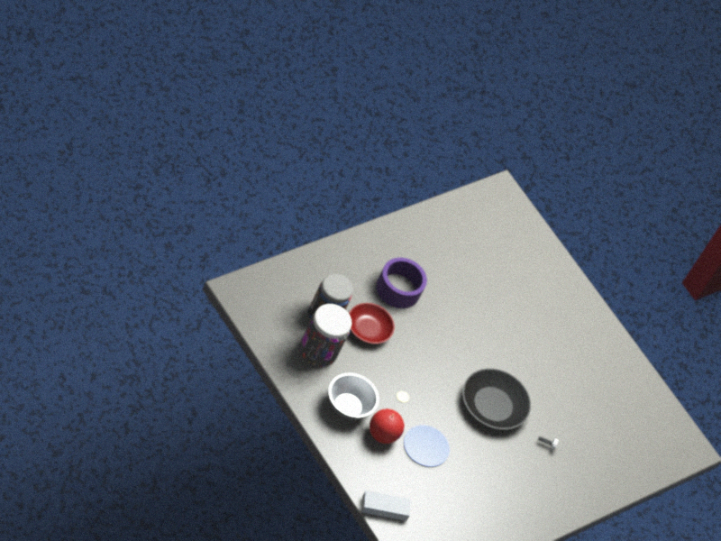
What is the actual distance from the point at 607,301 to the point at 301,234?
80.8cm

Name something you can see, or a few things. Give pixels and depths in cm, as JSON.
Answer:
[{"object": "plate", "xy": [497, 398], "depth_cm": 502.8}]

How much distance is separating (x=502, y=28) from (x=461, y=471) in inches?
86.30

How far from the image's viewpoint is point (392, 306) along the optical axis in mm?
5092

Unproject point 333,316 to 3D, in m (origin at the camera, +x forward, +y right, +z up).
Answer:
(4.890, -0.052, -0.089)

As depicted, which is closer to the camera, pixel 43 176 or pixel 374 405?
pixel 374 405

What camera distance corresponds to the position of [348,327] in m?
4.883

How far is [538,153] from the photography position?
259.36 inches

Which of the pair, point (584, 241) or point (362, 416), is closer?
point (362, 416)

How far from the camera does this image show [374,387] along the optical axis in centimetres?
490.9

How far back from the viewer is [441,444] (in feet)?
16.154

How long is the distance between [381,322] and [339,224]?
4.013ft

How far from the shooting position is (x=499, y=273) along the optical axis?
5225 mm

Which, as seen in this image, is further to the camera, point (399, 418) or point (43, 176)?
point (43, 176)

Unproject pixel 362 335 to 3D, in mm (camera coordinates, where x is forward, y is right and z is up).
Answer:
(5023, 5, -131)

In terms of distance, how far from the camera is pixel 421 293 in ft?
16.688

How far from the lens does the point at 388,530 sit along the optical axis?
477.6 cm

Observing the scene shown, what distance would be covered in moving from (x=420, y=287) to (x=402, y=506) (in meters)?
0.509
